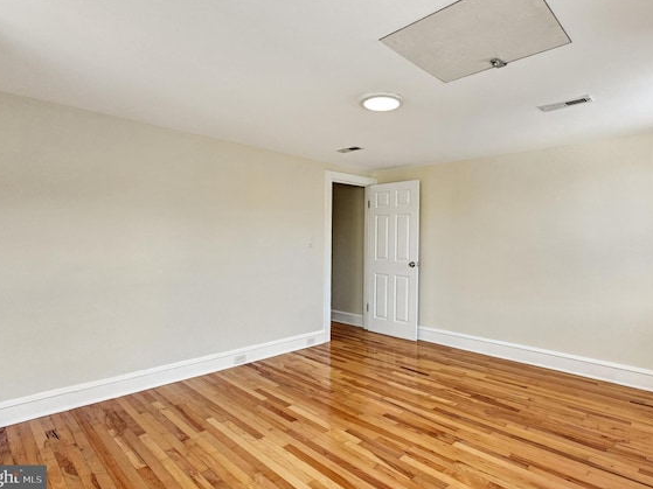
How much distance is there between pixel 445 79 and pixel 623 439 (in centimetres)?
270

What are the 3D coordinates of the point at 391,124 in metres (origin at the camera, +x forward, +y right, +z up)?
(3.15, 0.57, 1.05)

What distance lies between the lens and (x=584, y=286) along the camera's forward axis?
3.61 meters

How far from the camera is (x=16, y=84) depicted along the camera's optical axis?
2.53 m

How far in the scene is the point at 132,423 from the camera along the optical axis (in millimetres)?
2689

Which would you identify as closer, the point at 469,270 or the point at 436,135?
the point at 436,135

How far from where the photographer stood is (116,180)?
3149 millimetres

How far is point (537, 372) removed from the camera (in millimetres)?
3680

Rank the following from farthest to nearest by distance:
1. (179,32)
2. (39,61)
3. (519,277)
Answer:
(519,277) > (39,61) > (179,32)

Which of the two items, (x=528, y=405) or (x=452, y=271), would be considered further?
(x=452, y=271)

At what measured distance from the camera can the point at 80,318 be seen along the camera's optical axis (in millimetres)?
2972

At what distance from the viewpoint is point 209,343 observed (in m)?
3.74

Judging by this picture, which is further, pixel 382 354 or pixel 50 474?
pixel 382 354

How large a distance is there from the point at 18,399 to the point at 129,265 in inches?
46.5

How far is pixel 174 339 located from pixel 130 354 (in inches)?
15.1

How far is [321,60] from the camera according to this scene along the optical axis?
2.05 metres

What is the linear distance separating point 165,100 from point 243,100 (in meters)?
0.59

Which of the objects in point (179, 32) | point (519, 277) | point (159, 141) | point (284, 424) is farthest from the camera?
point (519, 277)

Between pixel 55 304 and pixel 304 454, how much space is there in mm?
2194

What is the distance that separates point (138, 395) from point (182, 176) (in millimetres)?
1976

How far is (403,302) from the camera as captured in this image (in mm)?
4986

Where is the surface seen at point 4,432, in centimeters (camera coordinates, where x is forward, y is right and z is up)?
(257, -219, -128)

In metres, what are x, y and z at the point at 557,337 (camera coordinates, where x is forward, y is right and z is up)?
(3.77, 2.46, -0.99)
